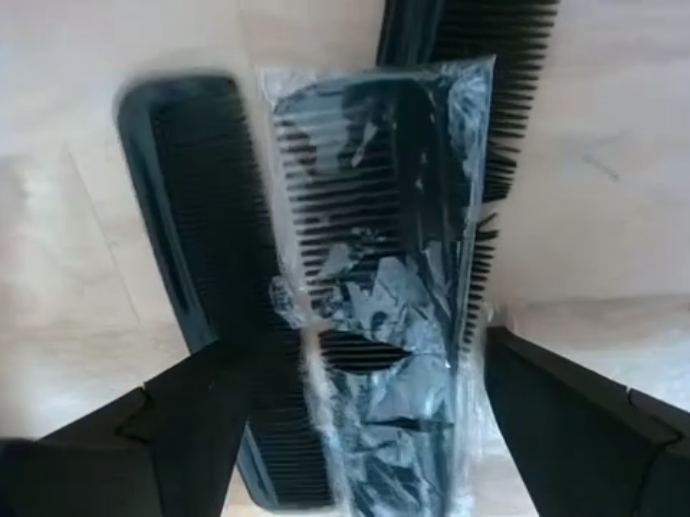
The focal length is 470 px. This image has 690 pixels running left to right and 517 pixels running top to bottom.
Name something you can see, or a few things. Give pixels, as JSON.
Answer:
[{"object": "clear wrapper", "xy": [385, 244]}]

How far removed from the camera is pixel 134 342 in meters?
0.115

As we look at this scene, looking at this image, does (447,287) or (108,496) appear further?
(447,287)

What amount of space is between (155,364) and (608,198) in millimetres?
108

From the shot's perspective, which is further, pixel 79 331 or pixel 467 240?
pixel 79 331

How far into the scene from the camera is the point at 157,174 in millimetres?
92

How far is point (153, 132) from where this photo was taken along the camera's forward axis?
88 millimetres

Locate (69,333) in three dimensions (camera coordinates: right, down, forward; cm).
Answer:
(-7.2, 2.0, 11.7)

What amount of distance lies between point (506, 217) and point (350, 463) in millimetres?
72

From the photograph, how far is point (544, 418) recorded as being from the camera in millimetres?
82

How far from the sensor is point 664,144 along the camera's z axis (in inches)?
3.11

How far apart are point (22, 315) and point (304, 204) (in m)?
0.084

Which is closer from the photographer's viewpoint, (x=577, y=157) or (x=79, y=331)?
(x=577, y=157)

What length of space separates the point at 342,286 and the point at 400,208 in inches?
0.80

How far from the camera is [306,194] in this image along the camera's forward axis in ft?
0.294

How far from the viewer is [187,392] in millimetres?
71

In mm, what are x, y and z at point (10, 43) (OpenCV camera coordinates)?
(-62, -40, 83)

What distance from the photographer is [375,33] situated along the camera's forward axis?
7.6 centimetres
